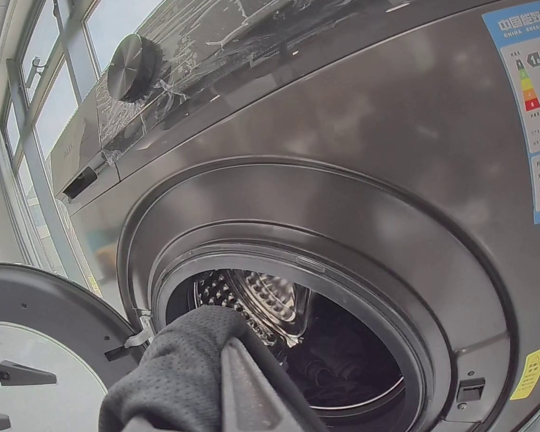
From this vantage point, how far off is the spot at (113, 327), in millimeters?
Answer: 273 mm
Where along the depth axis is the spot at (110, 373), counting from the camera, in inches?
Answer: 10.4 in
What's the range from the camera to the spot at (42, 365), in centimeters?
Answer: 21.6 cm
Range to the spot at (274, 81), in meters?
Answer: 0.132 m
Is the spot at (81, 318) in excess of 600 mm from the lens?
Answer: no
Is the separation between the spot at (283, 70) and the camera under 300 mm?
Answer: yes
